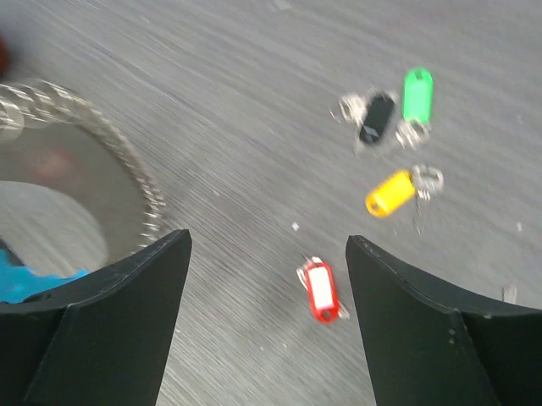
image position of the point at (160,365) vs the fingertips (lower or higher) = Lower
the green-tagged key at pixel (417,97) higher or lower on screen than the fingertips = Higher
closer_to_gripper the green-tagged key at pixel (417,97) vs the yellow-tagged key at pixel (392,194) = The yellow-tagged key
